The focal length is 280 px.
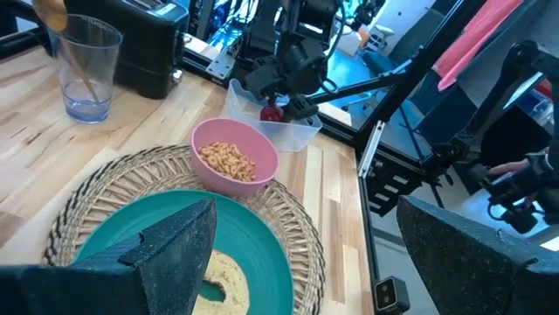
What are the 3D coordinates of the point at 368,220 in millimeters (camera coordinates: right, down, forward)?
(187, 129, 614)

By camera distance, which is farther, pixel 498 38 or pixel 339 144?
pixel 498 38

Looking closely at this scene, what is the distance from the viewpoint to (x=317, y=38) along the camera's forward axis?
0.47 m

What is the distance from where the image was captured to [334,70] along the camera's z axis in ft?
11.40

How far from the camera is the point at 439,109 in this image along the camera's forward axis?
3.37 m

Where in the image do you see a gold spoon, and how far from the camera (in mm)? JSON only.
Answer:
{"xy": [52, 14], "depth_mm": 333}

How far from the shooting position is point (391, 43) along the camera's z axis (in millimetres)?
3536

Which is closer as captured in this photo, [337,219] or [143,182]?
[143,182]

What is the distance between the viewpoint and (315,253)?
0.48 meters

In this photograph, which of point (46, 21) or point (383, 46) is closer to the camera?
point (46, 21)

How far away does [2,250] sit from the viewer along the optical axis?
30.5 cm

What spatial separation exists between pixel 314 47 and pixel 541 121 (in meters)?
3.34

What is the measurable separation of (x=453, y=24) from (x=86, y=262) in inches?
28.59

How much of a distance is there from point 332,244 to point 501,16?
3565 mm

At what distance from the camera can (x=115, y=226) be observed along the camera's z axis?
1.114 feet

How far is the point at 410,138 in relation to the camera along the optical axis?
11.347ft

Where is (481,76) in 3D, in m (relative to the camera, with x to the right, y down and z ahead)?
(2.120, -0.890, 2.976)
